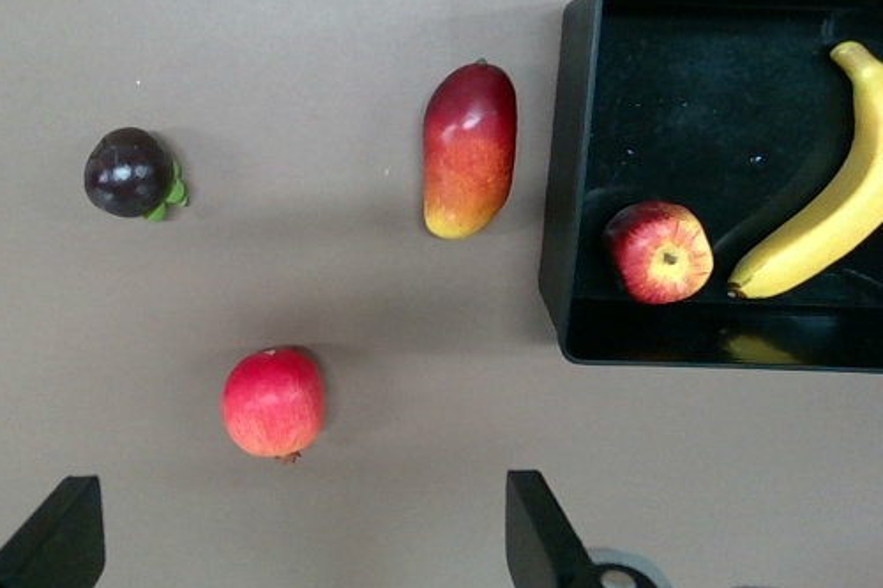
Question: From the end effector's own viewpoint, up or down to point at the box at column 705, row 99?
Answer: up

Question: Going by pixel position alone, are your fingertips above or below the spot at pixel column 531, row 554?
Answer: above

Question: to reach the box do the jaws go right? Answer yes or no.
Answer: yes

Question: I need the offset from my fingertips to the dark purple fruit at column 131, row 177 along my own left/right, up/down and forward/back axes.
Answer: left 13.7 cm, up 7.1 cm and forward 29.8 cm

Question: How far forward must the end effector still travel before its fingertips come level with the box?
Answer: approximately 33.8 cm

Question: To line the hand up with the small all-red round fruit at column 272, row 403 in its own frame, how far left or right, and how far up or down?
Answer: left 4.6 cm and down 8.7 cm

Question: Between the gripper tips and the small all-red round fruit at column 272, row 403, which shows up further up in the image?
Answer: the small all-red round fruit at column 272, row 403

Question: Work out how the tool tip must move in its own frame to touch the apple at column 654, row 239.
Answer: right 21.0 cm, up 3.1 cm and forward 29.2 cm

